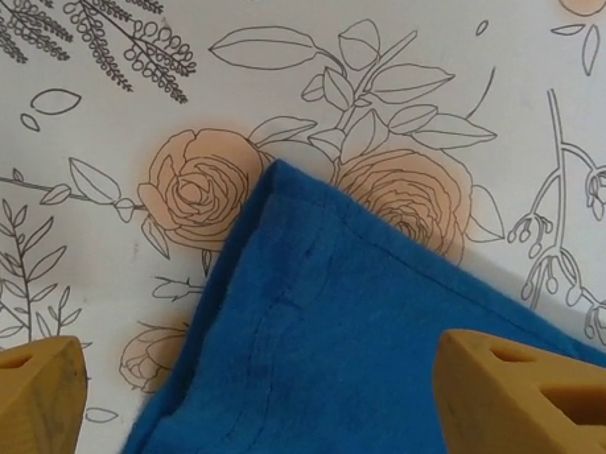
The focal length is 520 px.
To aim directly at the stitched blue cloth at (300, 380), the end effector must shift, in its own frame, down.
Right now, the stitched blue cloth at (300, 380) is 3.2 centimeters from the gripper tips.
